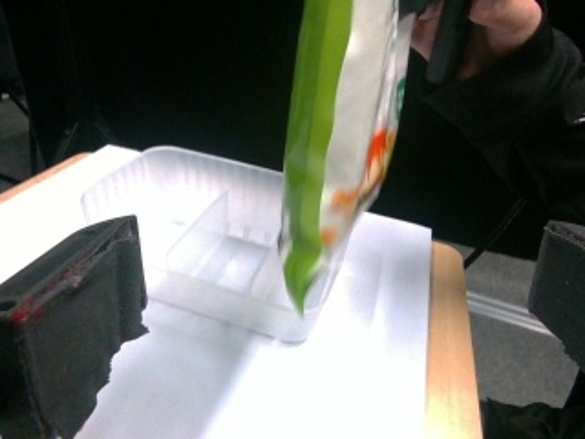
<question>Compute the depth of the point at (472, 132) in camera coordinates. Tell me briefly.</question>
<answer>Somewhere near 33.7 cm.</answer>
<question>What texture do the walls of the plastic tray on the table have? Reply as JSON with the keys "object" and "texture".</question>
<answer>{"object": "plastic tray", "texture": "ribbed"}</answer>
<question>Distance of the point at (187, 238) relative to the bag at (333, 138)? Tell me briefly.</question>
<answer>roughly 24.9 cm</answer>
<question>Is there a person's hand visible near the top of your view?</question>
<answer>Yes, part of a hand shows at the top right.</answer>
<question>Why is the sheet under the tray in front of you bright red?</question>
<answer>It isn't red; the sheet is white.</answer>
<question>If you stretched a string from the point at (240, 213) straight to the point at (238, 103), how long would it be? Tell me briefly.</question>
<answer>~97.2 cm</answer>
